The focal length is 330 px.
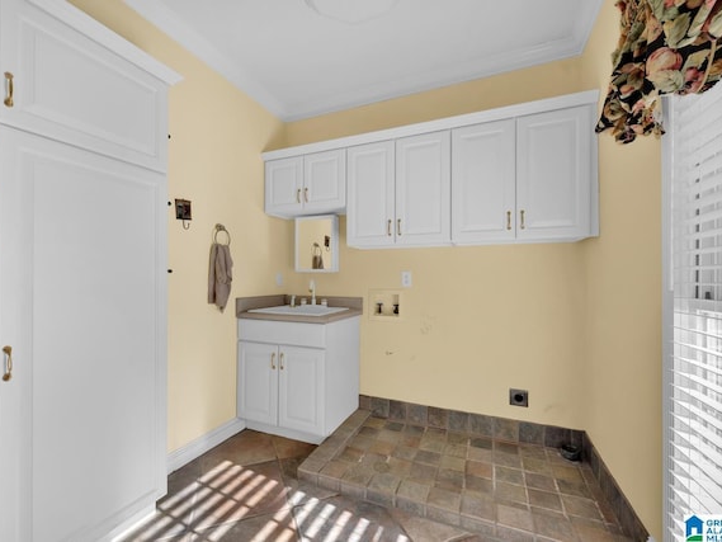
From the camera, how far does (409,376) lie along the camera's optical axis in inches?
104

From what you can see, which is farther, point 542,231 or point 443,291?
point 443,291

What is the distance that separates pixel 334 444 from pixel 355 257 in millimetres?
1444

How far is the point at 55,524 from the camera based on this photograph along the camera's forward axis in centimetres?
123

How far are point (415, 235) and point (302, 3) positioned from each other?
153cm

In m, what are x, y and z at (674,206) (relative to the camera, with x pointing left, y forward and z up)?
(-1.11, 1.21, 0.23)

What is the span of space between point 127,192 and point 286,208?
52.0 inches

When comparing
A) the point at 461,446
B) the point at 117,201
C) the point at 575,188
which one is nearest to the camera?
the point at 117,201

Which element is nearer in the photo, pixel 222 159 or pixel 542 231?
pixel 542 231

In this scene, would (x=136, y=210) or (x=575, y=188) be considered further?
(x=575, y=188)

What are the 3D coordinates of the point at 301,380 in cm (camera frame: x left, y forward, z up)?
(43, 233, -78)

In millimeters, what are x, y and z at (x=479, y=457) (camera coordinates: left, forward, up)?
(-760, 2146, -1209)

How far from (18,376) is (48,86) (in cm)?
110

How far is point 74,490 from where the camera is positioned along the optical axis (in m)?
1.29

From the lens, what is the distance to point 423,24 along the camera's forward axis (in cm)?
205

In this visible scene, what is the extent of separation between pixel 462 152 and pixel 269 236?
171cm

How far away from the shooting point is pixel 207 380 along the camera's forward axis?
2250mm

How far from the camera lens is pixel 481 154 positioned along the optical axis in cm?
215

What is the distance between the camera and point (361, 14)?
6.35 ft

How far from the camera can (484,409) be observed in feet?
7.98

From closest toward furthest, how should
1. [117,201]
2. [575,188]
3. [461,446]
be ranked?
1. [117,201]
2. [575,188]
3. [461,446]

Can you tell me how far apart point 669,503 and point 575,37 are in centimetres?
255

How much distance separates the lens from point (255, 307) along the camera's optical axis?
2700 mm
